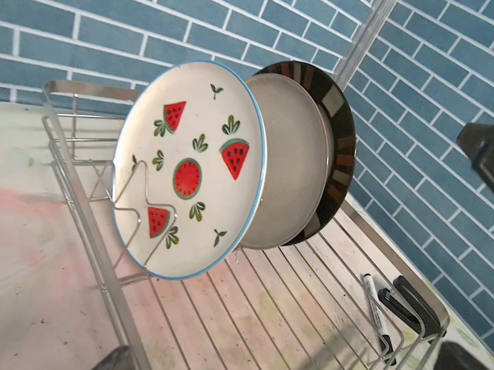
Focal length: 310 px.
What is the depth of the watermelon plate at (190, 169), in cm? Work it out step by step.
True size ≈ 20.4 cm
Edge pixels: (182, 278), (196, 61)
Size in pixels = sqrt((196 - 182)^2 + (278 - 61)^2) = 217 px
Distance from the camera = focal length * true size / size in pixels = 310 * 20.4 / 217 = 29.1 cm
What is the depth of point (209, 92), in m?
0.315
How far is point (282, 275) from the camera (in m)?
0.430
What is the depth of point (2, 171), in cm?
34.3
